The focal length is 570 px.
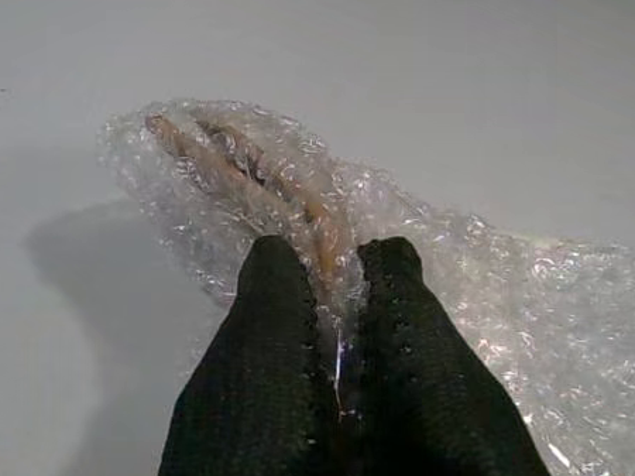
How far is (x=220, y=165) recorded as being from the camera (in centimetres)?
11.3

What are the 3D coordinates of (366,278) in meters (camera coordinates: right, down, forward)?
(0.007, 0.006, 0.086)

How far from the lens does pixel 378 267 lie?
0.272 feet

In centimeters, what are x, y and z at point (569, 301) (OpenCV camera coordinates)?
(5.3, 1.3, 12.4)

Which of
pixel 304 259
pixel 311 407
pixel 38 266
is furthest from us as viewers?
pixel 38 266

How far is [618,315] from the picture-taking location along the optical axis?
0.12 m

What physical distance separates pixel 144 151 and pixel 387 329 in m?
0.08

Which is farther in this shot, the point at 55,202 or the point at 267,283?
the point at 55,202

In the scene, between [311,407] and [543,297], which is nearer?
[311,407]

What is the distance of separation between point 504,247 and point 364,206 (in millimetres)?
35

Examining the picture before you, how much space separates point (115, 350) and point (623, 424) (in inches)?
3.81

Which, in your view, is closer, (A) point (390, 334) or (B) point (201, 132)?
(A) point (390, 334)

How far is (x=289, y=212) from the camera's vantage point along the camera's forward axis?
4.16 inches

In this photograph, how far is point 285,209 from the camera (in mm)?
106

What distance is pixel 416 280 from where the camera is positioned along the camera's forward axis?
0.08 metres

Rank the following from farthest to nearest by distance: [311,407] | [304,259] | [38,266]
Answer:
[38,266]
[304,259]
[311,407]

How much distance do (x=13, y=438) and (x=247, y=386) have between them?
0.07m

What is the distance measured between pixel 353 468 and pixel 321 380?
1.2cm

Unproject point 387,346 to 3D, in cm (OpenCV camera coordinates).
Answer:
(0.8, 1.3, 6.9)

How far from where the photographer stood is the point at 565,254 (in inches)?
5.29

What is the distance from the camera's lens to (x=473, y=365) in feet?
0.22

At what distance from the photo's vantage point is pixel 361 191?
0.12 meters
